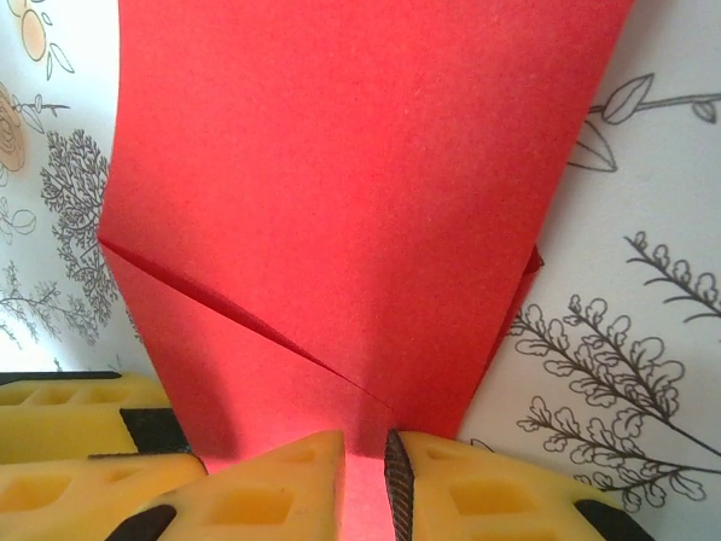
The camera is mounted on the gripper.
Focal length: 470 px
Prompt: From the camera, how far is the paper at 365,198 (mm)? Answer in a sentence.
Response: The paper at 365,198 lies at roughly 75 mm from the camera.

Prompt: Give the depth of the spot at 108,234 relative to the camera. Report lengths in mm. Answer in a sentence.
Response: In camera coordinates, the spot at 108,234 has a depth of 121 mm.

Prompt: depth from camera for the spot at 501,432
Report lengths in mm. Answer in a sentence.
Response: The photo places the spot at 501,432 at a depth of 78 mm.

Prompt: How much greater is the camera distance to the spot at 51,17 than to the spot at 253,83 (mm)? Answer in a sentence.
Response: How much farther the spot at 51,17 is than the spot at 253,83 from the camera: 34 mm.

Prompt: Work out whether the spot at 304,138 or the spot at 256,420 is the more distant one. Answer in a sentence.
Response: Comparing the spot at 256,420 and the spot at 304,138, the more distant object is the spot at 256,420.

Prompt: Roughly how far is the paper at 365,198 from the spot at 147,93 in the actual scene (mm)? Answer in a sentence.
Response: The Euclidean distance from the paper at 365,198 to the spot at 147,93 measures 56 mm.

